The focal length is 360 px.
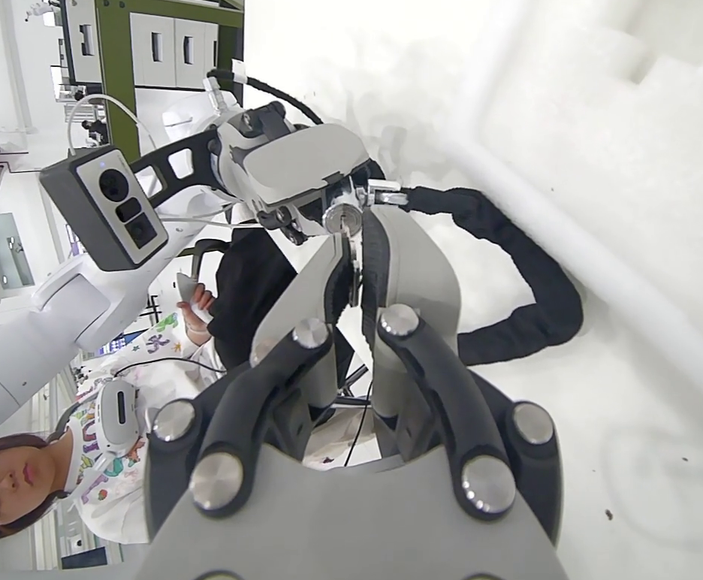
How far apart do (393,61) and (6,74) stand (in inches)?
271.90

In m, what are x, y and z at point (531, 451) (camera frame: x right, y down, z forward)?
(0.033, 0.030, 0.067)

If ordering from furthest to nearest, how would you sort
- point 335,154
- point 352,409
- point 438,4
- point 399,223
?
1. point 352,409
2. point 438,4
3. point 335,154
4. point 399,223

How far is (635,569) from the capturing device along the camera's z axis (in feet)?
0.72

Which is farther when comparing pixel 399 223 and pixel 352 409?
pixel 352 409

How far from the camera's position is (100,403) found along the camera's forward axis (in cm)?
79.8

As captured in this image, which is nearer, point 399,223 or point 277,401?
point 277,401

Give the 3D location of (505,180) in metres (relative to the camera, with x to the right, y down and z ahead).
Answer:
(0.079, -0.056, 0.175)

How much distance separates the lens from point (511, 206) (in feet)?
0.58

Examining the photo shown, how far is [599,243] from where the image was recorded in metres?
0.15

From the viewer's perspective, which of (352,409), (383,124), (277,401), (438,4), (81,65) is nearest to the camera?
(277,401)

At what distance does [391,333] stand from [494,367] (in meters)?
0.21

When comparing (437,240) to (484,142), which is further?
(437,240)

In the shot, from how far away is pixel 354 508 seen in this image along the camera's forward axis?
2.35 inches

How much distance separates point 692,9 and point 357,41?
0.830 feet

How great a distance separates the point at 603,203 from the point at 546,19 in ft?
0.29

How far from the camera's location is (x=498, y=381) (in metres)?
0.27

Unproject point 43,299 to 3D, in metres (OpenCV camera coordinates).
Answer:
(-0.360, 0.012, 0.421)

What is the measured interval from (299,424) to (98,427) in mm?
900

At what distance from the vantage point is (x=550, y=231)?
164 mm

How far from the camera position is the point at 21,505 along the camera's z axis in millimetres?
692

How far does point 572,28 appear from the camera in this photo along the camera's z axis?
0.13m

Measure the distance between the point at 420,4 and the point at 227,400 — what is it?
0.28m
